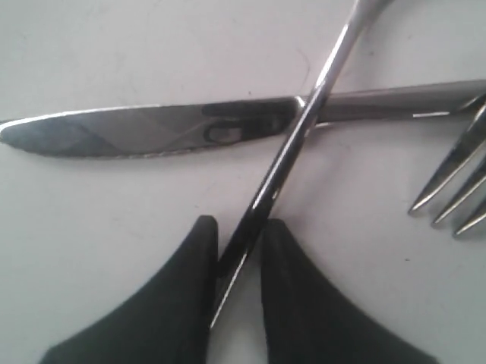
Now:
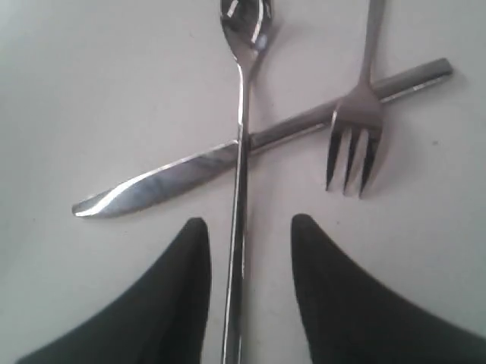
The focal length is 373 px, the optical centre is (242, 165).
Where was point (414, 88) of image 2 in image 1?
out of view
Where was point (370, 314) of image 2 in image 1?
on the gripper
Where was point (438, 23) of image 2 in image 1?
out of view
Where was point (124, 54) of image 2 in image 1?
out of view
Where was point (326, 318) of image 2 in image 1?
on the gripper
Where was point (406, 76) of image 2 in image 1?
out of view
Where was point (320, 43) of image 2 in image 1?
out of view
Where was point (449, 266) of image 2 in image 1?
out of view
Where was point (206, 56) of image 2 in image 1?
out of view
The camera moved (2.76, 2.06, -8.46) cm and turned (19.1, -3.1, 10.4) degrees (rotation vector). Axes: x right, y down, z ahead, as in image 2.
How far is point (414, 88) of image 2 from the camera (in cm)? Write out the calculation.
Match in image 1: out of view, so can't triangulate
Estimated depth: about 20.0 cm
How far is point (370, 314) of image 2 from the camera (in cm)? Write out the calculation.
Match in image 1: it moves with the camera, so can't triangulate
Estimated depth: about 7.6 cm
